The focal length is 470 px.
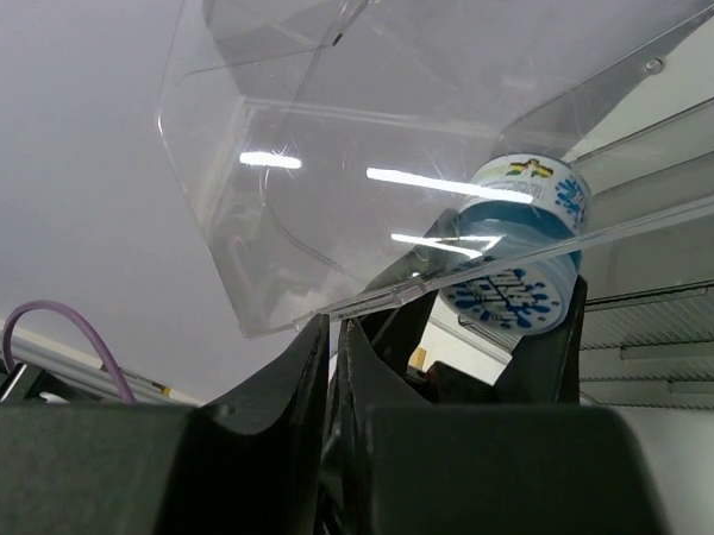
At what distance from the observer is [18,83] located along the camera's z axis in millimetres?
548

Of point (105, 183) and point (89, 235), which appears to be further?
point (89, 235)

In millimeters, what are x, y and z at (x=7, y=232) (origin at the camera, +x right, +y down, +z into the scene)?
(-510, -51, 672)

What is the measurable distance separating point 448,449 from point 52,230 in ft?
2.572

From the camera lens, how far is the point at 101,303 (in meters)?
0.755

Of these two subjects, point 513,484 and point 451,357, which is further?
point 451,357

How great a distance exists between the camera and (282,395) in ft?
0.273

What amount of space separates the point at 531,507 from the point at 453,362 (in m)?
0.545

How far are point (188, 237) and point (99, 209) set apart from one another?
126 mm

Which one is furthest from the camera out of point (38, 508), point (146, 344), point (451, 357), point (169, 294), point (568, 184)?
point (146, 344)

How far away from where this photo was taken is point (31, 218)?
2.161 ft

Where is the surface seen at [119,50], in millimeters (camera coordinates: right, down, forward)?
(-271, -248, 528)

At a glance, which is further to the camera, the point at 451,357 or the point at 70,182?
the point at 70,182

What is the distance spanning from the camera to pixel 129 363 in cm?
83.8

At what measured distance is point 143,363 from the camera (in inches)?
33.01

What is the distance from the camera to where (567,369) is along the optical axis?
214mm

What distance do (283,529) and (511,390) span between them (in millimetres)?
202

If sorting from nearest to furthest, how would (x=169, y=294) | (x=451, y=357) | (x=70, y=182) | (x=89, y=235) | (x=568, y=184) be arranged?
1. (x=568, y=184)
2. (x=451, y=357)
3. (x=70, y=182)
4. (x=89, y=235)
5. (x=169, y=294)

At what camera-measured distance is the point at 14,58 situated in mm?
532

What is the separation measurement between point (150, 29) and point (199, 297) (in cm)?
39.2

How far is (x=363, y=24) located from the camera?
1.059 ft

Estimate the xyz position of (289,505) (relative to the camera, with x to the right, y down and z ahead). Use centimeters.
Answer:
(-0.9, 3.1, 6.0)
